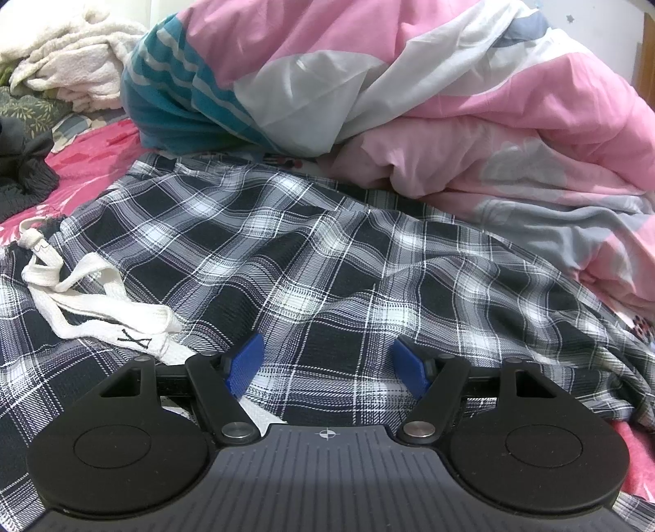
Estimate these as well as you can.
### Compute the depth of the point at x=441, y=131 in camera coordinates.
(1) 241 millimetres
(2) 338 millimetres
1

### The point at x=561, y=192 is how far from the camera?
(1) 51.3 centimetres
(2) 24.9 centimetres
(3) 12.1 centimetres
2

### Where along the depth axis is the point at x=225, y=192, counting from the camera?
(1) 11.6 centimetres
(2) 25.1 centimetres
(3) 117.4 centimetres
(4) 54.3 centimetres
2

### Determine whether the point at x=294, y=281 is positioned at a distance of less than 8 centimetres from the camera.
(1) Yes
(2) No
2

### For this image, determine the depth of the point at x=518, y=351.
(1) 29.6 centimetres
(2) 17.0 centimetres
2

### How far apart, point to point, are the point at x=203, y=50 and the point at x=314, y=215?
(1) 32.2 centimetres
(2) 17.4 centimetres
2

